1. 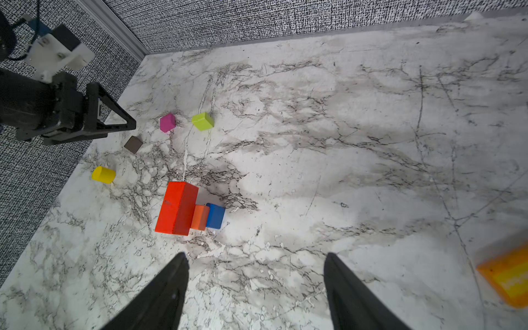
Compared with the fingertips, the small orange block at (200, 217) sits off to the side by 71 mm left.
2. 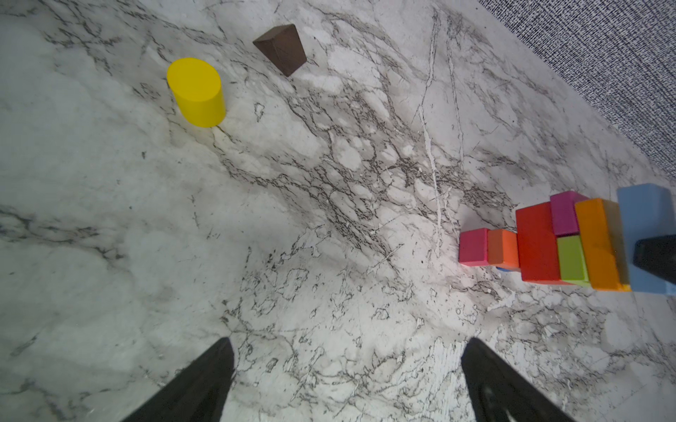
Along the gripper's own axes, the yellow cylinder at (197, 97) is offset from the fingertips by 94 mm left, 84 mm up and 106 mm forward.
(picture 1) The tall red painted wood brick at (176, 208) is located 161 mm from the end effector's fingertips.
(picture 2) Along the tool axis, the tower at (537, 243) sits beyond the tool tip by 101 mm.
